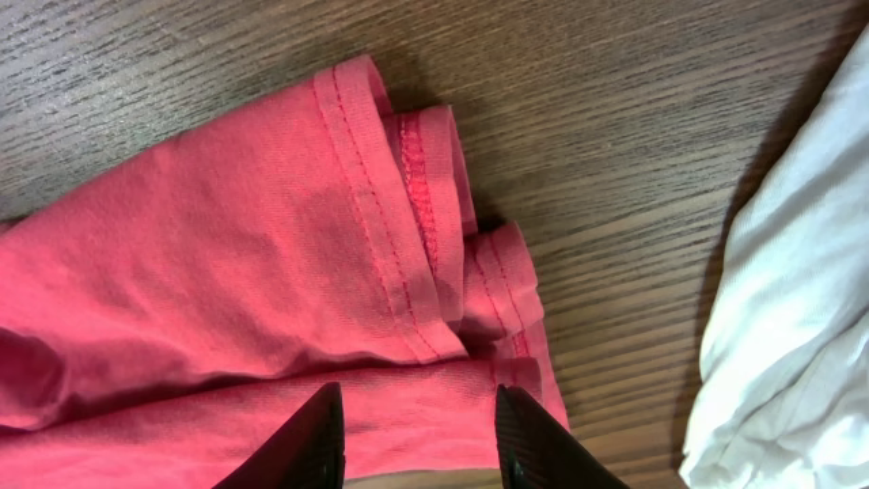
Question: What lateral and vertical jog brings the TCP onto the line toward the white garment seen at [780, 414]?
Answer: 14.0 cm to the right, then 6.4 cm down

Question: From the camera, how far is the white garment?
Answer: 17.5 cm

